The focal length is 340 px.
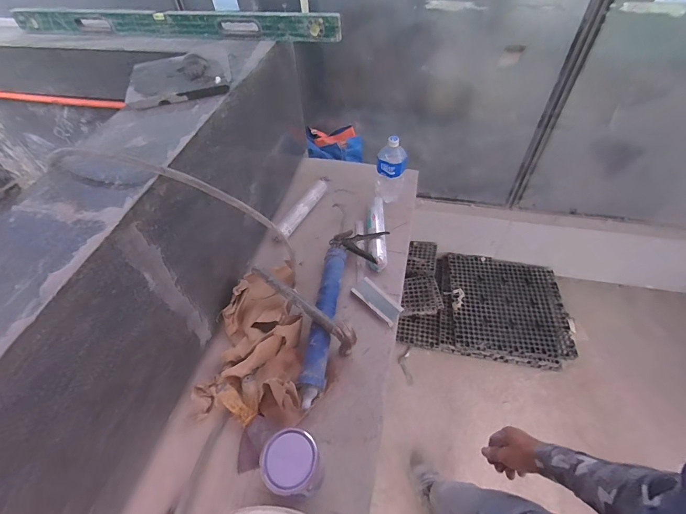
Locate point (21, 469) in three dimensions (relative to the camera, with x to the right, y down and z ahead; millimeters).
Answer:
(-406, 268, 434)

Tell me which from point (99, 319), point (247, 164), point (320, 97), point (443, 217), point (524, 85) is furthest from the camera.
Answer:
point (443, 217)

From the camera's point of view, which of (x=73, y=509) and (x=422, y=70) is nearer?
(x=73, y=509)

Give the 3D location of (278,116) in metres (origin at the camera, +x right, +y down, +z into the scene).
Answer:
(-0.200, -0.437, 1.066)

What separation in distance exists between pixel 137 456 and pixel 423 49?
1.421 metres

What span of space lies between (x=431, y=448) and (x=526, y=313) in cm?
77.4

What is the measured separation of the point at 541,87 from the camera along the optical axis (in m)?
1.200

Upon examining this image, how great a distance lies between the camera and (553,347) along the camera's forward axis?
1.546 metres

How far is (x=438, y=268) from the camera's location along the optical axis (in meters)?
1.870

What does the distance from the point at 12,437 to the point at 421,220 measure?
1.659 m

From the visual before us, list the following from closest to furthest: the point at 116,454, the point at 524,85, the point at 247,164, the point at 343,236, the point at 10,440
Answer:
1. the point at 10,440
2. the point at 116,454
3. the point at 247,164
4. the point at 343,236
5. the point at 524,85

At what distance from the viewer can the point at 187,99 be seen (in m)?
0.739

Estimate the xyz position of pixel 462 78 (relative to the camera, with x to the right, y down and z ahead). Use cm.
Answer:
(45.0, -67.0, 129.4)

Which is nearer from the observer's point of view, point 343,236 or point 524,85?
point 343,236

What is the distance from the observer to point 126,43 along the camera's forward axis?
961 mm

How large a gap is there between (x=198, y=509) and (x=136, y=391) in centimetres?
25.1

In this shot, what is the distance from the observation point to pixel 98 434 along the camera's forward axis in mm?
557

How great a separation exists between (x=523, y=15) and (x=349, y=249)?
3.043 ft

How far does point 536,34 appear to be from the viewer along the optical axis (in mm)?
1094

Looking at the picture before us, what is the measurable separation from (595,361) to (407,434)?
96.8 centimetres

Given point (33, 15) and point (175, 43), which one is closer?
point (175, 43)

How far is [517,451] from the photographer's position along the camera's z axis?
2.008 ft

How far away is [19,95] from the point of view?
1226mm
